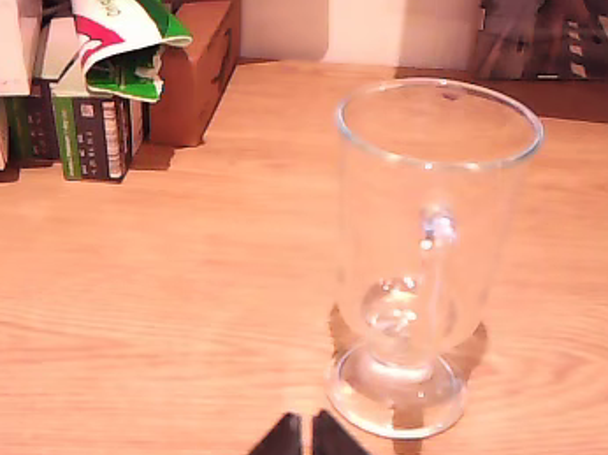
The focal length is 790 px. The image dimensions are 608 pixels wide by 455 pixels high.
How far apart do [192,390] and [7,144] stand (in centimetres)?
20.2

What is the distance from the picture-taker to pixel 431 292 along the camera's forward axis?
0.238 m

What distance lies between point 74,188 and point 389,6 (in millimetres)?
276

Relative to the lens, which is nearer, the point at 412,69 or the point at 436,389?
the point at 436,389

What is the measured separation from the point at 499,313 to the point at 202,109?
0.718 feet

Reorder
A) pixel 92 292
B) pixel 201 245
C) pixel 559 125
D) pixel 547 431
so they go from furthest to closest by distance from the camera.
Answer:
pixel 559 125, pixel 201 245, pixel 92 292, pixel 547 431

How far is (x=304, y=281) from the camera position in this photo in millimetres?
356

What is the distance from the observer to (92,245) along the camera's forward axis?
0.372 metres

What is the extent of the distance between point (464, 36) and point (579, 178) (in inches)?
6.81

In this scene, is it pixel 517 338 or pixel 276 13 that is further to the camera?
pixel 276 13

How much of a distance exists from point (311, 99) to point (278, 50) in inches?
3.19

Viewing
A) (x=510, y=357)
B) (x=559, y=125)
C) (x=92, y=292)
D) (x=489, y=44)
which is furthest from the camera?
(x=489, y=44)

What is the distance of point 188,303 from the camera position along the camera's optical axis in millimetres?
339

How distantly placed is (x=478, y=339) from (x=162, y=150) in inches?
8.72

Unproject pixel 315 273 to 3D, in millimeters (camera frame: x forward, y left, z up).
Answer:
(362, -5, -21)

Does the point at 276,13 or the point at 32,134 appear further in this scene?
the point at 276,13

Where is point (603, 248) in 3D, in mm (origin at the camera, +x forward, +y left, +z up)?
(393, -146, -11)

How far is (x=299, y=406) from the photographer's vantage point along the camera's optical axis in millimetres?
290

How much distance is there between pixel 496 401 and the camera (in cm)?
29.9

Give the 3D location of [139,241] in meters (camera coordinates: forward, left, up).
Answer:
(0.377, 0.078, -0.007)

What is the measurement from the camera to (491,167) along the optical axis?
0.218 meters

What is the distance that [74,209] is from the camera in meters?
0.398

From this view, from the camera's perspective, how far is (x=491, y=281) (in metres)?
0.260
